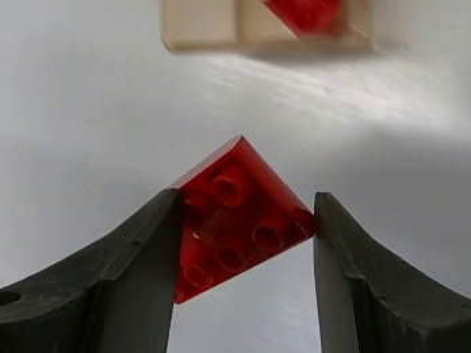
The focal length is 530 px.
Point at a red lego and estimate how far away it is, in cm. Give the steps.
Location: (245, 215)
Opposite edges: (196, 166), (249, 268)
Apparent size = sqrt((249 - 196)**2 + (268 - 166)**2) = 115 px
Actual size ~ 3.2 cm
Distance = focal length * actual size / apparent size = 530 * 3.2 / 115 = 14.7 cm
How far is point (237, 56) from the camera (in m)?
0.282
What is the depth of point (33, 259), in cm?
34.3
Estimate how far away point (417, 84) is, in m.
0.250
